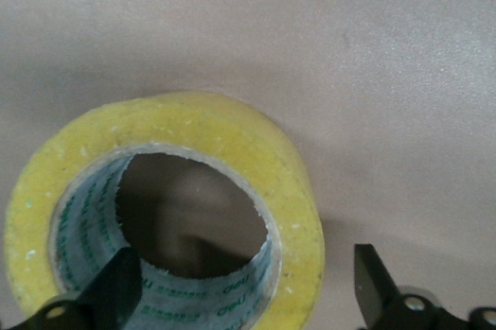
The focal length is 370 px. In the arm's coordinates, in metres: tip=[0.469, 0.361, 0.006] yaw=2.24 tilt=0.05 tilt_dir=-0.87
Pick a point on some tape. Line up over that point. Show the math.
Tape: at (62, 232)
Where the gripper would land: (249, 245)
Offset right in the image ≈ -0.061 m
Offset up in the image ≈ 0.024 m
Image right, in the arm's axes = (cos(yaw), sin(yaw)) = (cos(2.24), sin(2.24)) = (-0.620, 0.784)
Image up, in the arm's axes = (-sin(yaw), cos(yaw)) = (-0.784, -0.620)
Move = offset right · image right + offset up · image up = -0.061 · (-0.620, 0.784) + 0.024 · (-0.784, -0.620) = (0.019, -0.063) m
New position = tip + move = (0.469, 0.361) + (0.019, -0.063) = (0.488, 0.298) m
Distance to move = √(0.019² + (-0.063)²) = 0.066 m
Lined up already (within 0.02 m)? 0.066 ≥ 0.02, so no
